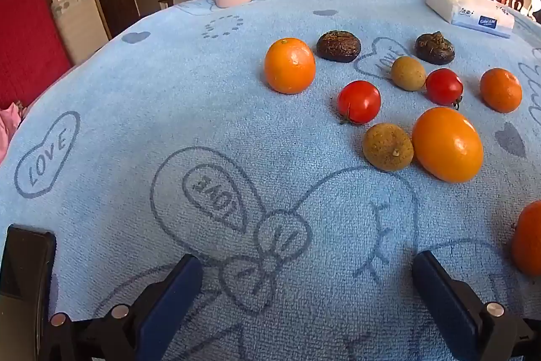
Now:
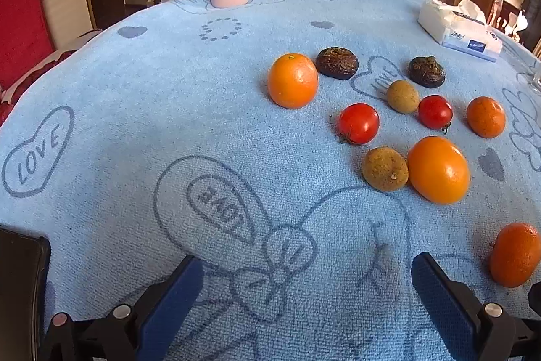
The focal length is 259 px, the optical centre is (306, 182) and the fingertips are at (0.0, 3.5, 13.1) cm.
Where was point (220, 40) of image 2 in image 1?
[221, 36]
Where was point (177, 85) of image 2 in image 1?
[178, 83]
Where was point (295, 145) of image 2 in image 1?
[293, 129]
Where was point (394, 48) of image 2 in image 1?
[400, 28]
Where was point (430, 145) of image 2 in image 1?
[436, 117]
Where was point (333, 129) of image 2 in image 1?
[333, 110]
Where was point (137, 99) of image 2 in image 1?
[139, 99]
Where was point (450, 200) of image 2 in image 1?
[463, 177]
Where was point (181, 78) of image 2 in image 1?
[182, 75]
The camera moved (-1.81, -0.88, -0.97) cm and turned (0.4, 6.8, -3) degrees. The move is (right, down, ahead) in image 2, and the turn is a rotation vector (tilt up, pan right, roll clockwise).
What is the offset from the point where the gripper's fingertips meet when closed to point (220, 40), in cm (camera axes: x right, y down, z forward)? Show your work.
In image 1: (221, 36)
Lens distortion: significant, but it mostly cancels in the depth
Without the rotation = (221, 36) rotated by (-0.4, -6.8, 3) degrees = (194, 26)
Shift in x = 194 - 220 = -26 px
Pixels from centre = 194 - 306 = -112 px
Depth = (focal length * move right - pixels from centre * move ahead) / shift = (259 * (-1.81) - (-112) * (-0.97)) / (-26) = (-468.79 - 108.64) / (-26) = -577.43 / (-26) = 22.2 cm
Right of the camera: about -8.7 cm
Down from the camera: about -14.3 cm
From the fingertips = (right, down, depth) - fingertips = (-8.7, -14.3, 22.2) - (0.0, 3.5, 13.1) = (-8.7, -17.8, 9.1) cm
Is that point where the fingertips would close? no
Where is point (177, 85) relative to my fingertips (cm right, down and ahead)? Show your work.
In image 1: (178, 83)
Lens distortion: significant, but it mostly cancels in the depth
Without the rotation = (178, 83) rotated by (-0.4, -6.8, 3) degrees = (143, 71)
Shift in x = 143 - 177 = -34 px
Pixels from centre = 143 - 306 = -163 px
Depth = (focal length * move right - pixels from centre * move ahead) / shift = (259 * (-1.81) - (-163) * (-0.97)) / (-34) = (-468.79 - 158.11) / (-34) = -626.9 / (-34) = 18.4 cm
Right of the camera: about -10.7 cm
Down from the camera: about -7.9 cm
From the fingertips = (right, down, depth) - fingertips = (-10.7, -7.9, 18.4) - (0.0, 3.5, 13.1) = (-10.7, -11.4, 5.3) cm
Is that point where the fingertips would close? no
